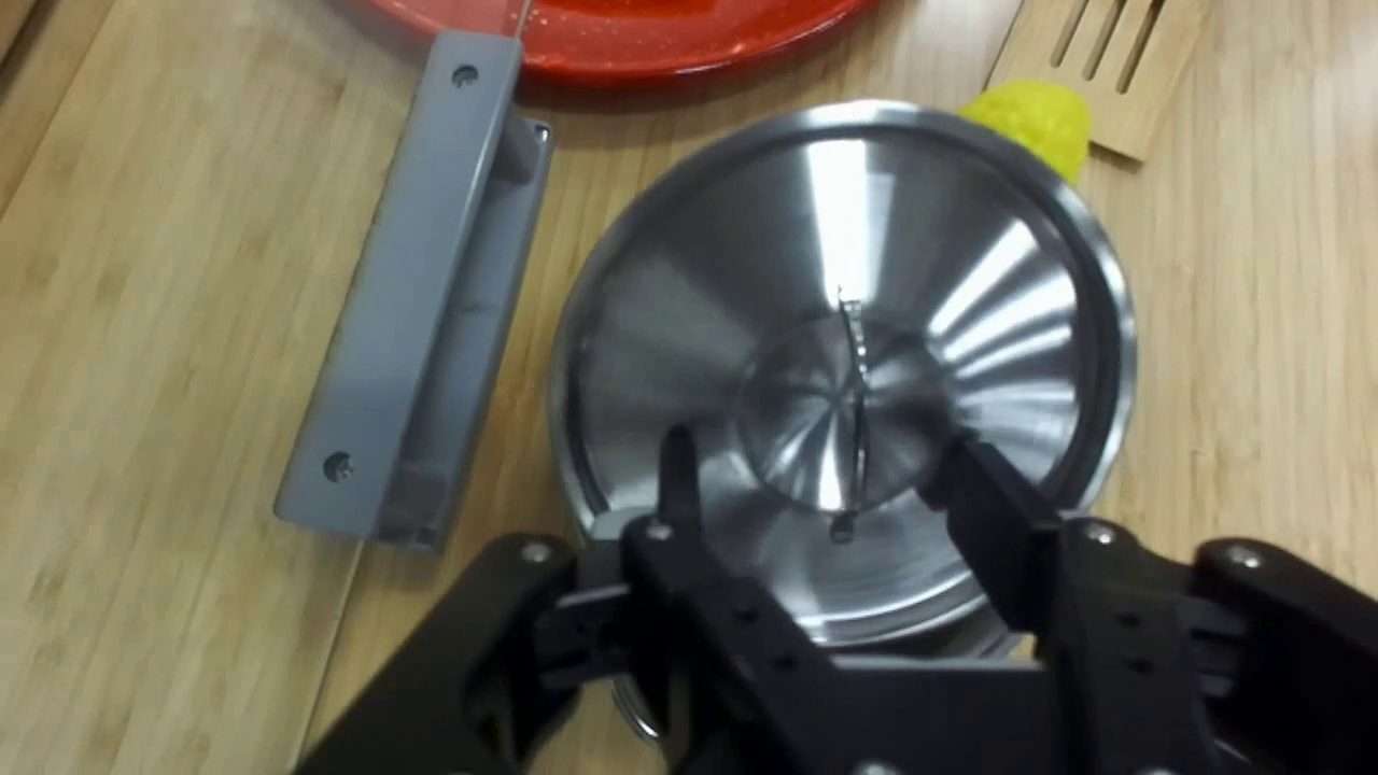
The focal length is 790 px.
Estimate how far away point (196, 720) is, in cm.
21.8
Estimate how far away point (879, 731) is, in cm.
7.5
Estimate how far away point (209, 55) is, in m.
0.27
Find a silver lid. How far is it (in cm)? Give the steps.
Position in the image: (796, 292)
Edge pixels: (601, 242), (1103, 483)
Apparent size = sqrt((1103 - 601)^2 + (483 - 242)^2) = 557 px
Physical size ≈ 11.4 cm
Distance = focal length * physical size / apparent size = 790 * 11.4 / 557 = 16.2 cm
